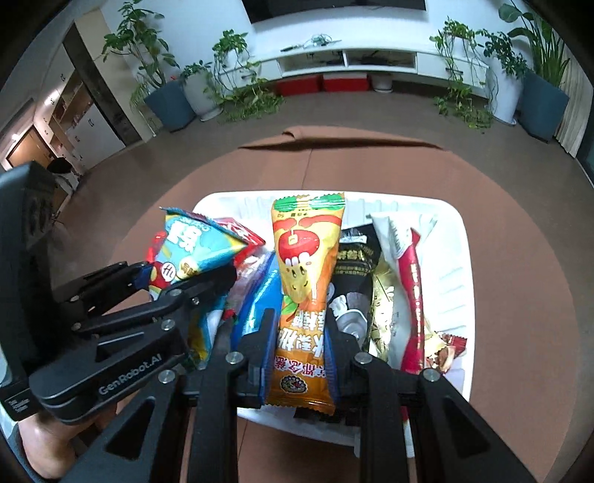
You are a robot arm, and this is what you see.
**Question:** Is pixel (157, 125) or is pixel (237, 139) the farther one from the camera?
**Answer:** pixel (157, 125)

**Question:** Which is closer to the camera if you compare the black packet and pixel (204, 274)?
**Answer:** pixel (204, 274)

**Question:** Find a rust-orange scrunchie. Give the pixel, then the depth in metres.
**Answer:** I can't see the rust-orange scrunchie here.

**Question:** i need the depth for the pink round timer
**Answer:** I can't find the pink round timer in this picture.

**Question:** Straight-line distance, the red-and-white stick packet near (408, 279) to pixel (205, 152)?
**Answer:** 1.721 m

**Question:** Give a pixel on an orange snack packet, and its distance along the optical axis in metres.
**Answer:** (304, 282), 0.108 m

